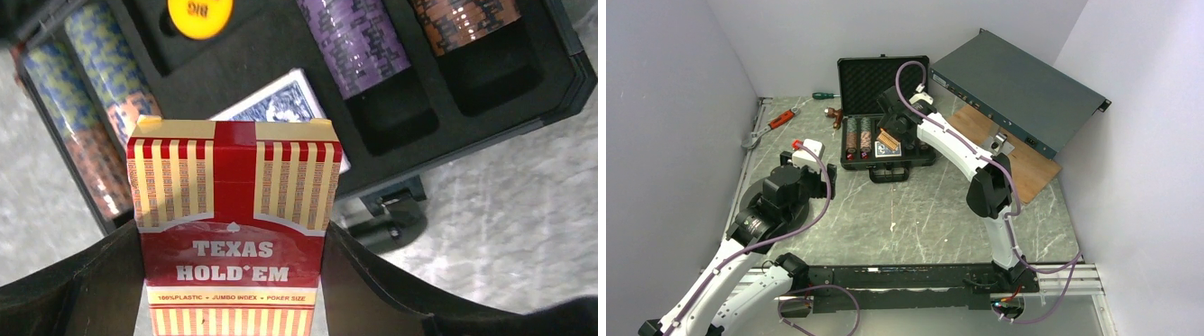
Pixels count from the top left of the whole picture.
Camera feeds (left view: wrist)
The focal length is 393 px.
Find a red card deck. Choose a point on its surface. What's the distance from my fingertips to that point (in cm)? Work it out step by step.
Where the fingertips would meet: pixel (233, 228), depth ≈ 14.9 cm
Red card deck: pixel (233, 191), depth ≈ 12.1 cm
Forward = object depth - fingertip depth = 12.1 - 14.9 = -2.8 cm
Right of the fingertips ≈ 0.1 cm
Down from the fingertips ≈ -1.5 cm
Distance = sqrt(forward^2 + right^2 + down^2) = sqrt((-2.8)^2 + 0.1^2 + (-1.5)^2) = 3.2 cm
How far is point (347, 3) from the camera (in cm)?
19.7
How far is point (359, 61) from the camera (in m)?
0.20
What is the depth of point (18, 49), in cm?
30.9
